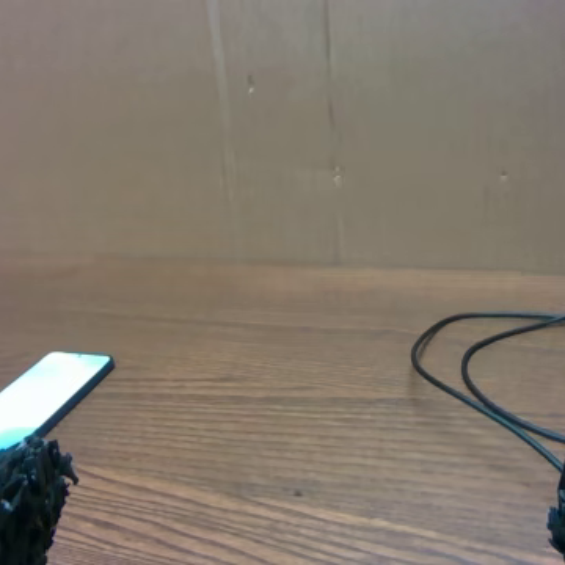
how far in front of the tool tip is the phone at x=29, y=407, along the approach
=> 26.4 centimetres.
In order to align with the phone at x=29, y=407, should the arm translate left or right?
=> Left.
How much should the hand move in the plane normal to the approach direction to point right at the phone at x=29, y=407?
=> 23.9 centimetres to the left / 19.8 centimetres down.
